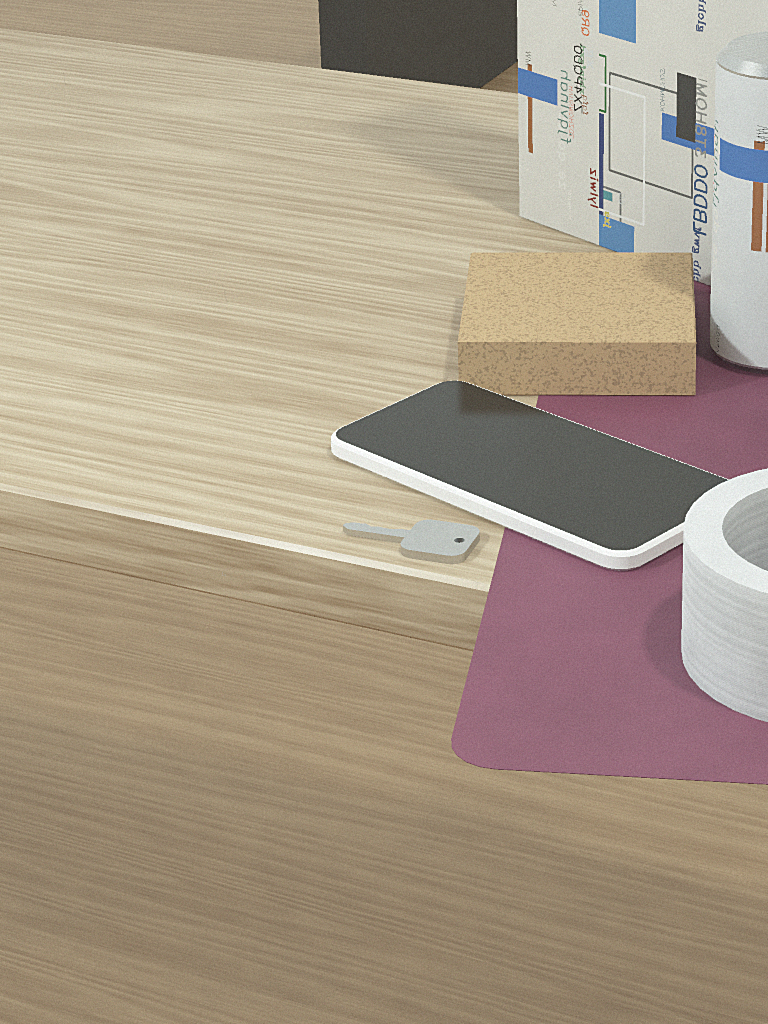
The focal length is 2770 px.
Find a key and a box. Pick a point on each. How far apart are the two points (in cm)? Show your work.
Key: pixel (425, 539), depth: about 102.9 cm
Box: pixel (579, 324), depth: about 114.7 cm
Gap in the image plane: about 10.9 cm
Depth gap = 114.7 - 102.9 = 11.8 cm
Straight-line distance = sqrt(gap in the image plane^2 + depth gap^2) = sqrt(10.9^2 + 11.8^2) = 16.1 cm
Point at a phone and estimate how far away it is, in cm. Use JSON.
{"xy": [530, 472], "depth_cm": 106.5}
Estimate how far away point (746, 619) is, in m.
0.90
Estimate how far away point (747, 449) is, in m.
1.09
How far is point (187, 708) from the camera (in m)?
2.15
